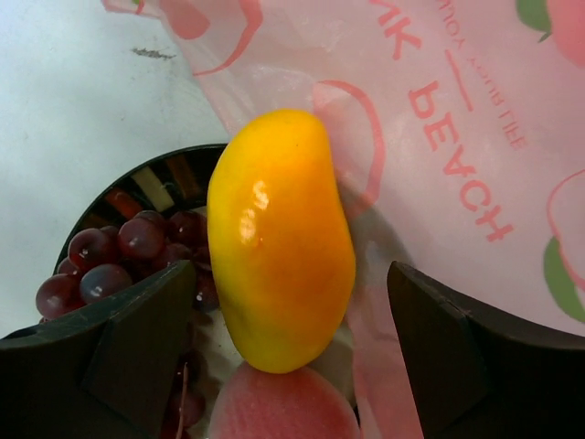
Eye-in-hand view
Let me know how far beyond the spot at pixel (466, 385) the spot at pixel (280, 253) sits along the viewing direction.
2.3 inches
Let me know how far beyond the spot at pixel (460, 72) the spot at pixel (37, 53) sits along the viewing direction.
1.6 inches
depth of the spot at pixel (207, 82)
8.5 inches
Seen from the camera, which is farther off, the spot at pixel (160, 27) or the spot at pixel (381, 310)?
the spot at pixel (160, 27)
